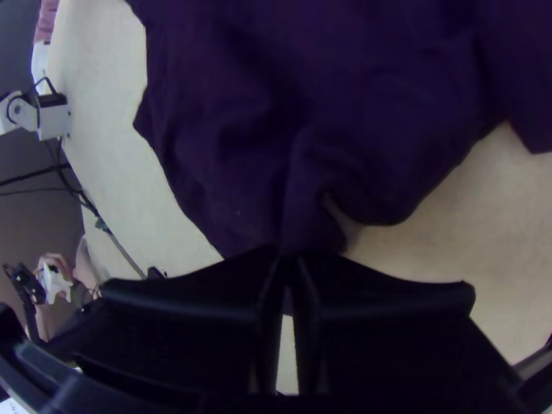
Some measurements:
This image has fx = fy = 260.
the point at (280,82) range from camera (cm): 12
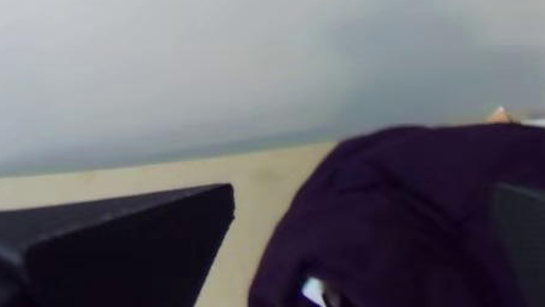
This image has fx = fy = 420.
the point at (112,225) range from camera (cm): 7
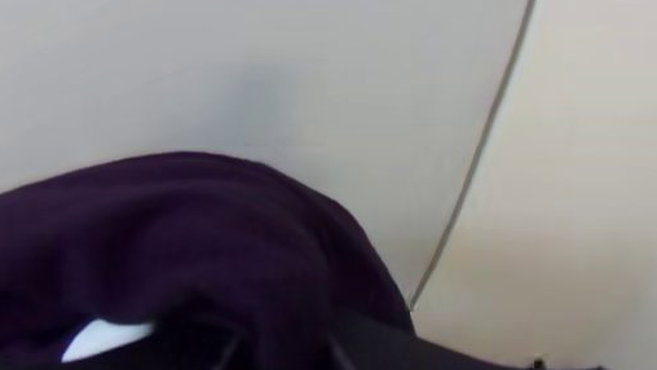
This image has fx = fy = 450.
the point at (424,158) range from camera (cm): 50
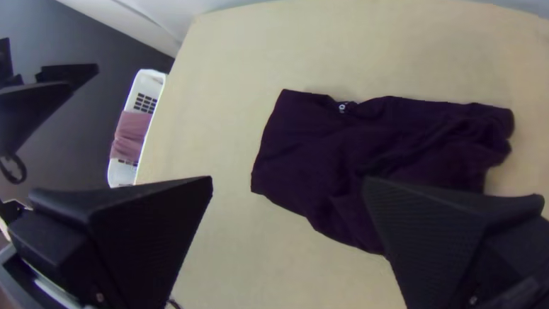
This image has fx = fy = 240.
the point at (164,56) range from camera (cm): 149
